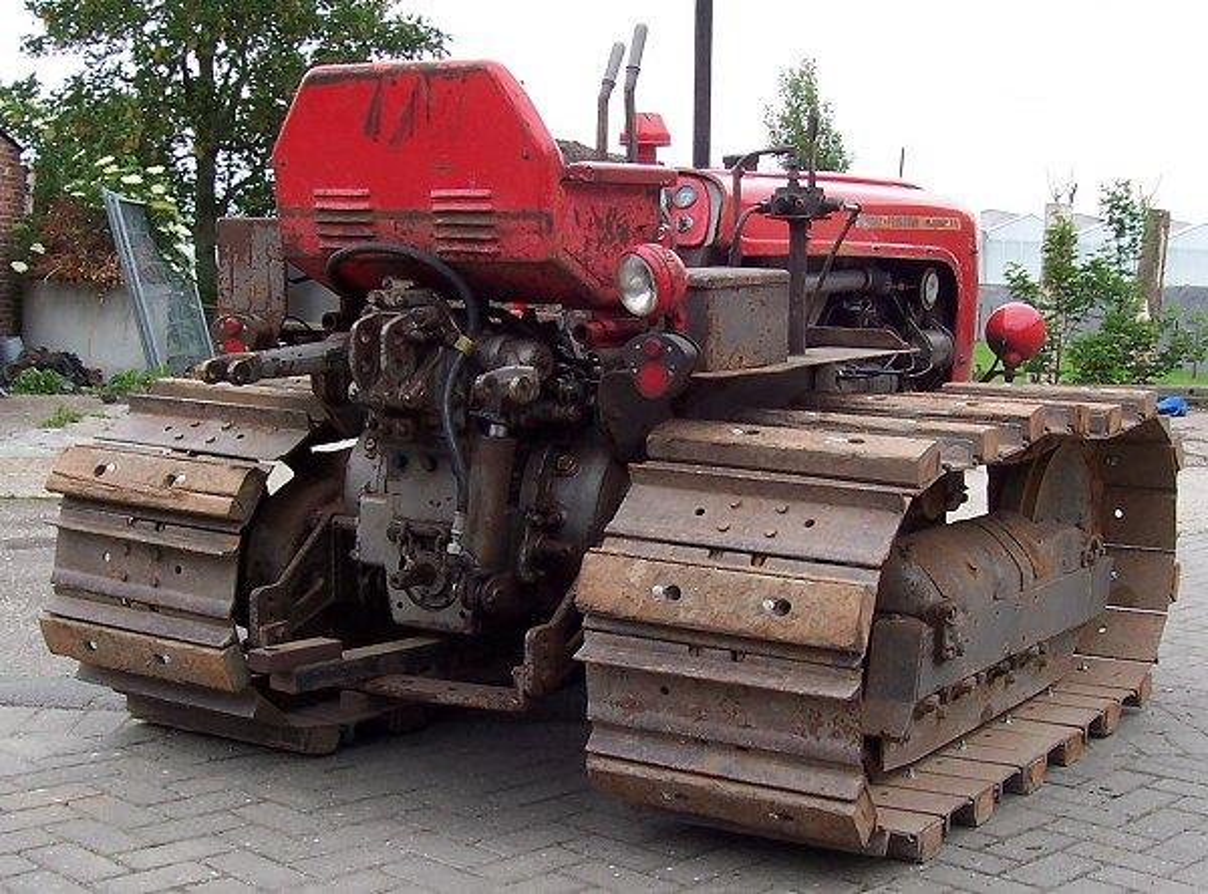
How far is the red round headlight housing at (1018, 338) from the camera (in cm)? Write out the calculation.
Opposite edges: (1014, 301), (1014, 367)
True size: about 28.6 cm
Size in the image = 367 - 301 = 66 px
Focal length: about 1830 px
Distance from the camera = focal length * true size / size in the image = 1830 * 28.6 / 66 = 793.0 cm
